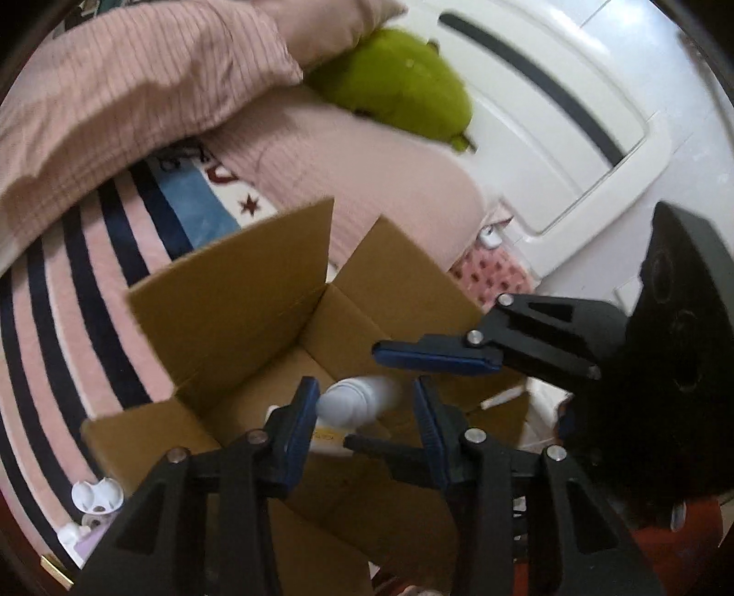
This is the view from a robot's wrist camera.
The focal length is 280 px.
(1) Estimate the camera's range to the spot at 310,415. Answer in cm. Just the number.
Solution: 9.3
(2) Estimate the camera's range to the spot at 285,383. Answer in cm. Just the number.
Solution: 25.7
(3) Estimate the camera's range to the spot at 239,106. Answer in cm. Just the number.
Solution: 27.2
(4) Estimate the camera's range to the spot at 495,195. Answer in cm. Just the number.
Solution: 51.4
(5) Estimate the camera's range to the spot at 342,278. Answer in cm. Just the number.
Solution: 20.4
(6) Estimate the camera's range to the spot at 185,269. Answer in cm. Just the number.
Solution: 10.1
